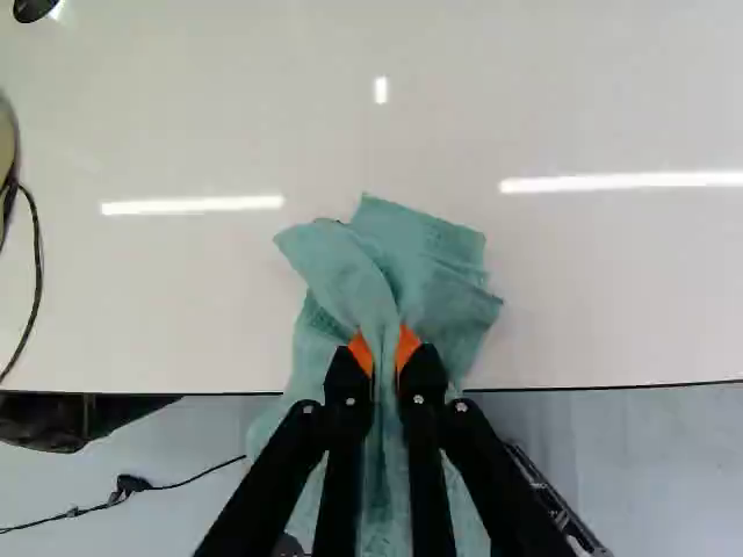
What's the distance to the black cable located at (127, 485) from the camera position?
101.7 cm
